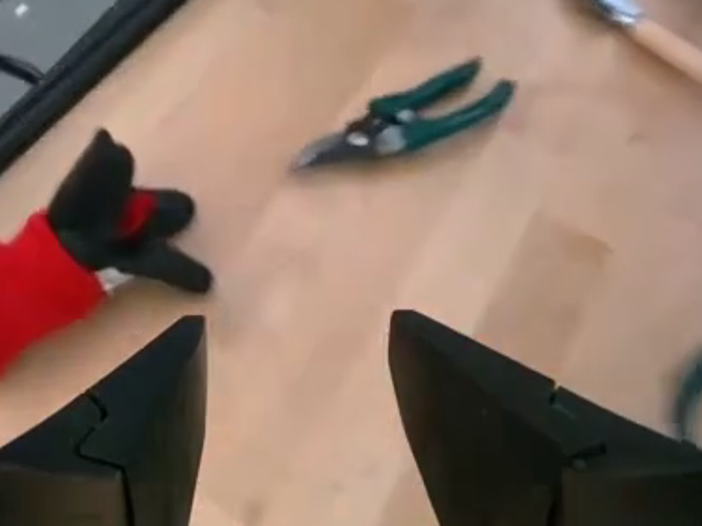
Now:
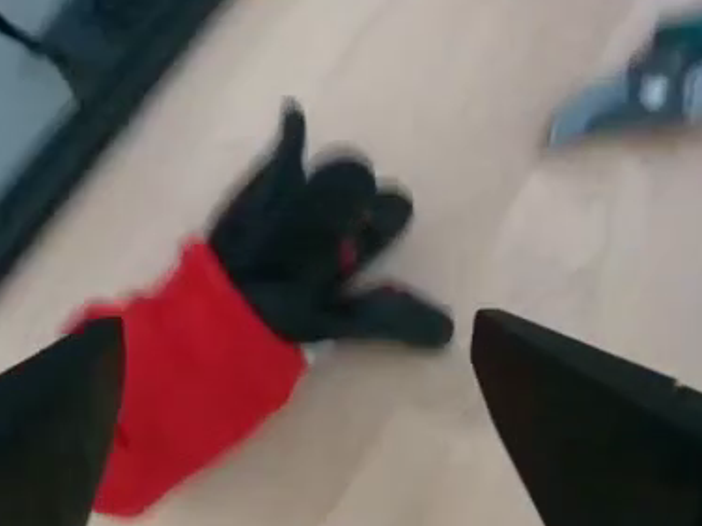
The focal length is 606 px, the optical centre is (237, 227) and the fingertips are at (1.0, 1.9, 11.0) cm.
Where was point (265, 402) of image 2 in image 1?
[68, 310]
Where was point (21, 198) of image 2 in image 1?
out of view
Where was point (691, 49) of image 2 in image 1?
[385, 117]
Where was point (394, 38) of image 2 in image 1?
[201, 110]
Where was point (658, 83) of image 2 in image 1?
[362, 135]
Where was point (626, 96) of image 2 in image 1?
[340, 140]
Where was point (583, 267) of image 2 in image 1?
[306, 248]
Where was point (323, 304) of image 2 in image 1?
[112, 249]
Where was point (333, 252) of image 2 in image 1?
[120, 214]
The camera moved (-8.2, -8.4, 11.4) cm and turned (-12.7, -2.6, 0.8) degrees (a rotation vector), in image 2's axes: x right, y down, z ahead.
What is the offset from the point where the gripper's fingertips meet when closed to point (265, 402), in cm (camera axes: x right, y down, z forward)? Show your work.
In image 1: (68, 310)
Lens distortion: small
Without the rotation = (68, 310) rotated by (12.7, 2.6, -0.8) degrees = (99, 177)
Disparity in y = 177 - 402 = -225 px
Pixels from centre = 177 - 227 = -50 px
Depth = (focal length * move down - pixels from centre * move ahead) / disparity = (606 * (-8.4) - (-50) * 11.4) / (-225) = (-5090.4 - (-570)) / (-225) = -4520.4 / (-225) = 20.1 cm
Right of the camera = (x - centre x) * depth / focal length = (265 - 237) * 20.1 / 606 = 0.9 cm
Down from the camera = (y - centre y) * depth / focal length = (402 - 227) * 20.1 / 606 = 5.8 cm
Offset = (right, down, depth) - fingertips = (0.9, 5.8, 20.1) - (1.0, 1.9, 11.0) = (-0.1, 3.9, 9.1) cm
Between the fingers? no
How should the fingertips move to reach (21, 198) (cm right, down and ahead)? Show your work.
In image 1: out of view, so can't triangulate
Estimated depth ~ 25.9 cm
Right of the camera = (x - centre x) * depth / focal length = (21 - 237) * 25.9 / 606 = -9.2 cm
Down from the camera = (y - centre y) * depth / focal length = (198 - 227) * 25.9 / 606 = -1.2 cm
Offset = (right, down, depth) - fingertips = (-9.2, -1.2, 25.9) - (1.0, 1.9, 11.0) = (-10.2, -3.1, 14.9) cm
Between the fingers? no
